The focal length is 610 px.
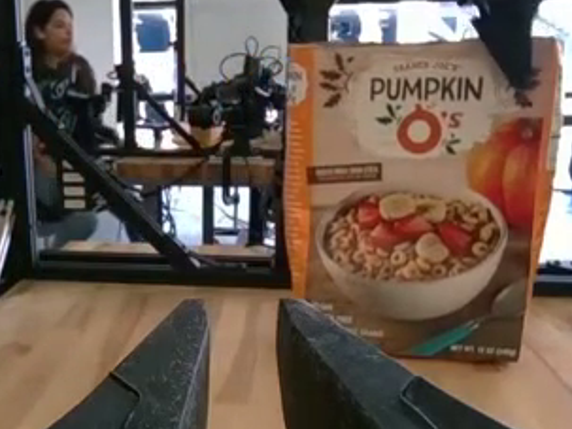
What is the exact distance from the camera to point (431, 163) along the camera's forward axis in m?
0.549

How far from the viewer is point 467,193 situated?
550 mm

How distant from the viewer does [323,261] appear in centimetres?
57.7

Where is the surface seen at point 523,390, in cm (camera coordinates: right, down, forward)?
(19.7, 14.8, 54.3)

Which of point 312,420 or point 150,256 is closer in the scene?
point 312,420

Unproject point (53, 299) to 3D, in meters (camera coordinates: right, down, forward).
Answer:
(-0.279, 0.102, 0.709)

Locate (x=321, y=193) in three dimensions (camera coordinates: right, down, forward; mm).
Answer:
(30, -18, 565)

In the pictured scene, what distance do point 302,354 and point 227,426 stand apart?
15.76 inches

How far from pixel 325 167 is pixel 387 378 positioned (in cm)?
48.7

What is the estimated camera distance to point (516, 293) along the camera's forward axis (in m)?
0.563

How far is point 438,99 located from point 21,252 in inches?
21.32

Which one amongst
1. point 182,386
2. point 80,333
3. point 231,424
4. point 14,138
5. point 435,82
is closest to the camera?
point 182,386

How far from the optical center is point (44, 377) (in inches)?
20.55

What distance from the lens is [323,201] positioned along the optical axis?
1.857 ft

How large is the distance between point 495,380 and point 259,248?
0.387 metres

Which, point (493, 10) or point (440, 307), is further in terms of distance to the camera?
point (440, 307)

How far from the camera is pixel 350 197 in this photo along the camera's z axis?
563 mm

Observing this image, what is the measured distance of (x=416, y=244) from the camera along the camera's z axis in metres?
0.563

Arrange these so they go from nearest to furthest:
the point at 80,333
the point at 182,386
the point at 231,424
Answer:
the point at 182,386 → the point at 231,424 → the point at 80,333

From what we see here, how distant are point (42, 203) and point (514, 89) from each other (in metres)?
0.611

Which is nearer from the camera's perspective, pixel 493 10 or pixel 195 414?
pixel 195 414

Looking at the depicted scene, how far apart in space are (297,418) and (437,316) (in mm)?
502

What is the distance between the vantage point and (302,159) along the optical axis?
562 mm
